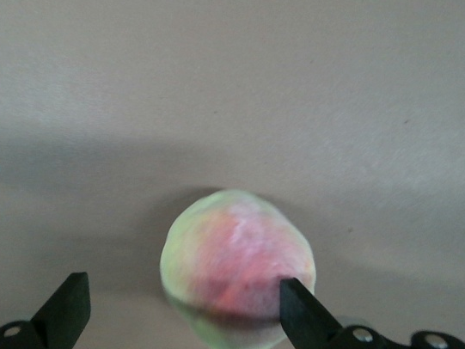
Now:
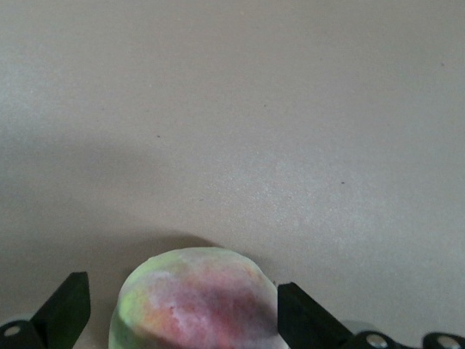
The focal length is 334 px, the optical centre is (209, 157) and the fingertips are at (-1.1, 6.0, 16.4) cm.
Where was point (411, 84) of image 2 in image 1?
out of view
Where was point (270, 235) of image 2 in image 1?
[338, 185]
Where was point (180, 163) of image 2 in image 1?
[239, 133]
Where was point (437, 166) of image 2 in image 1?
out of view
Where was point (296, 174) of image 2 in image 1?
[355, 122]
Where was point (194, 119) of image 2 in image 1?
[245, 89]
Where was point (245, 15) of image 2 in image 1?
out of view
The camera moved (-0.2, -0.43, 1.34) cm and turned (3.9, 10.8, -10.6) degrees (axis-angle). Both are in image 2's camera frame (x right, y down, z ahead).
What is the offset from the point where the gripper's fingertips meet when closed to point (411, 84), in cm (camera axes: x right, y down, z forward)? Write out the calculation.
Match in image 1: out of view, so can't triangulate
Estimated depth ~ 20.8 cm
Right of the camera = (x - centre x) * depth / focal length = (411 - 209) * 20.8 / 334 = 12.6 cm
Down from the camera = (y - centre y) * depth / focal length = (84 - 157) * 20.8 / 334 = -4.5 cm
From the fingertips = (right, down, depth) - fingertips = (12.6, -4.5, 20.8) - (-1.1, 6.0, 16.4) = (13.7, -10.5, 4.4) cm
Between the fingers? no
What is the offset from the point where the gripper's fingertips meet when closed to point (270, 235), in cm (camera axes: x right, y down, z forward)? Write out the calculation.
Match in image 1: (338, 185)
Lens distortion: small
Without the rotation = (338, 185) rotated by (-3.9, -10.8, 10.6) degrees = (262, 223)
Shift in y = 223 - 235 = -12 px
Pixels from centre = 223 - 157 = 66 px
Depth = (focal length * move down - pixels from centre * move ahead) / shift = (334 * (-0.43) - 66 * 1.34) / (-12) = (-143.62 - 88.44) / (-12) = -232.06 / (-12) = 19.3 cm
Right of the camera = (x - centre x) * depth / focal length = (270 - 209) * 19.3 / 334 = 3.5 cm
Down from the camera = (y - centre y) * depth / focal length = (235 - 157) * 19.3 / 334 = 4.5 cm
From the fingertips = (right, down, depth) - fingertips = (3.5, 4.5, 19.3) - (-1.1, 6.0, 16.4) = (4.6, -1.5, 2.9) cm
Between the fingers? no
